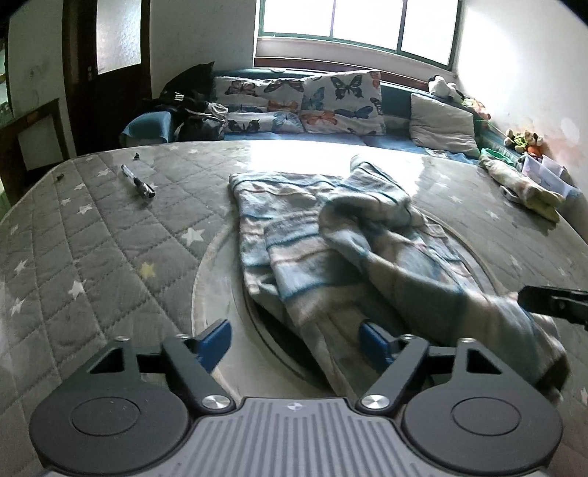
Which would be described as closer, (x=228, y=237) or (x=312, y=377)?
(x=312, y=377)

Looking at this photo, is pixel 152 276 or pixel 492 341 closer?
pixel 492 341

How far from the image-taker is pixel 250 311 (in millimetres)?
202

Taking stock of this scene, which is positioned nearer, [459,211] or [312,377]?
[312,377]

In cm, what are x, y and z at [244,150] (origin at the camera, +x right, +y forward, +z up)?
(-9.3, 43.3, 18.3)

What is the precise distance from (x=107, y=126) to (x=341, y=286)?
8.306 ft

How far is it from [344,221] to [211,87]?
1.753 m

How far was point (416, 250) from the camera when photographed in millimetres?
198

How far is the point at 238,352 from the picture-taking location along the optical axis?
174mm

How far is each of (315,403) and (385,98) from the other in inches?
81.44

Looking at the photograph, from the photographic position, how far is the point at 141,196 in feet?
1.009

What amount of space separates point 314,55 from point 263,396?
2.622m

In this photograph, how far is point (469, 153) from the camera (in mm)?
1592

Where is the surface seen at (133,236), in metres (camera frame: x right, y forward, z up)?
(-0.175, 0.250, 0.023)

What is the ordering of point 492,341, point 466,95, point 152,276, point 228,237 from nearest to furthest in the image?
1. point 492,341
2. point 152,276
3. point 228,237
4. point 466,95

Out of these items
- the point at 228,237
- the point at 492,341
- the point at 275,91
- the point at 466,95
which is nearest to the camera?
the point at 492,341

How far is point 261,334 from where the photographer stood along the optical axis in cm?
18.8

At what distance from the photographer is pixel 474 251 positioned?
0.278 meters

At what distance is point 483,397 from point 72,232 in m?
0.384

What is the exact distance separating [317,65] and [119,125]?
67.30 inches

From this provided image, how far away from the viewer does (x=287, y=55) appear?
193.0cm

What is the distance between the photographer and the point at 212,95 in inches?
57.95

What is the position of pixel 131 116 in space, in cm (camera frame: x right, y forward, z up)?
(-135.4, 167.1, 114.6)
